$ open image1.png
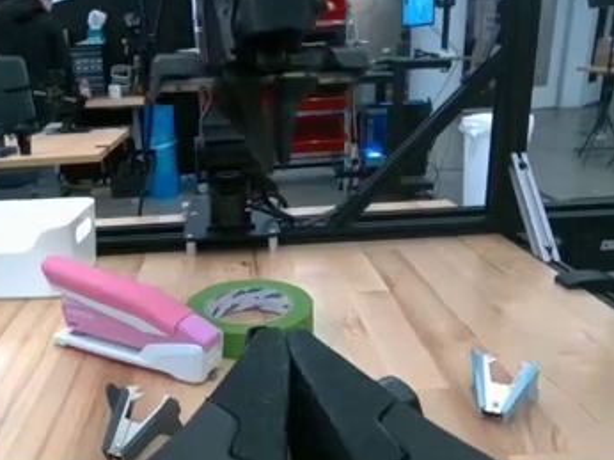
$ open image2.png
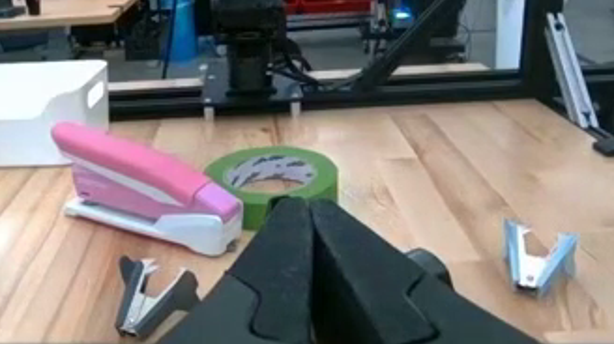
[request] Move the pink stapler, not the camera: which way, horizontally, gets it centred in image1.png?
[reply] right
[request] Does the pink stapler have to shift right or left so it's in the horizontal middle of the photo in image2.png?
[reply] right
